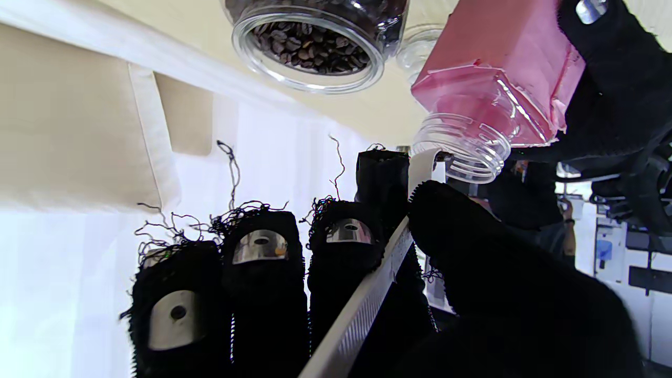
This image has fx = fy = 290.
the spot at <299, 40> distance from viewpoint (cm) = 20
the spot at <24, 242> observed depth (cm) = 31
distance from the white scoop seen at <368, 310> to the spot at <24, 242> (cm) = 43
depth excess of the spot at <422, 50> over the white scoop seen at <368, 310> (cm) = 28
